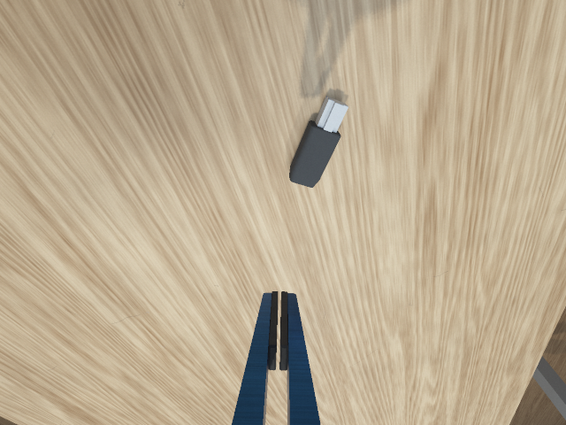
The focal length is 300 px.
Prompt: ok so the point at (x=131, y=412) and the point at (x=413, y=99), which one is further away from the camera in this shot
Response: The point at (x=131, y=412).

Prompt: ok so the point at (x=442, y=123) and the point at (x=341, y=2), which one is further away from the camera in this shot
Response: The point at (x=442, y=123).

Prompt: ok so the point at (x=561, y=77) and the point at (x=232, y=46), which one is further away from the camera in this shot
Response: The point at (x=561, y=77).

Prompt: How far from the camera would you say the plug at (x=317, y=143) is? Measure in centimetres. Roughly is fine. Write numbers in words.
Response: Sixteen centimetres.

